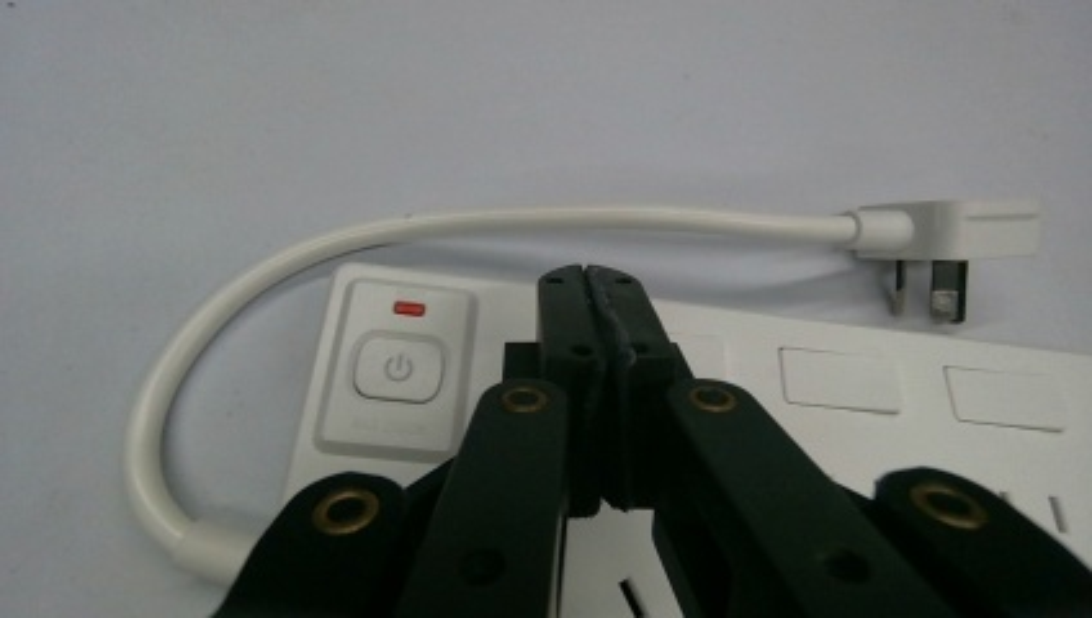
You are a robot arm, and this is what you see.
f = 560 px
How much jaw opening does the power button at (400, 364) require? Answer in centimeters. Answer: Roughly 1.8 cm
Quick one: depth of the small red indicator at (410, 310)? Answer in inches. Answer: Roughly 4.9 in
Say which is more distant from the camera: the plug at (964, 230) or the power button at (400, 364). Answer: The plug
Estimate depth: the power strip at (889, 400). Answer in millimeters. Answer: Roughly 133 mm
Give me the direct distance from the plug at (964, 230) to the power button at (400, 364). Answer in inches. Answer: Roughly 5.8 in
